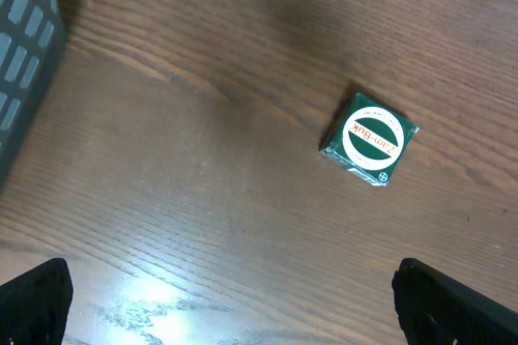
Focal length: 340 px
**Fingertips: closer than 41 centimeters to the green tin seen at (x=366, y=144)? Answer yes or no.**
Yes

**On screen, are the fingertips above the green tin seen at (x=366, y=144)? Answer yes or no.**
No

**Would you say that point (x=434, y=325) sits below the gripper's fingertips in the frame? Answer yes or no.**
Yes

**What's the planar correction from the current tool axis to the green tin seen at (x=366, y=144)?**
Right: 12.1 centimeters and down: 4.6 centimeters

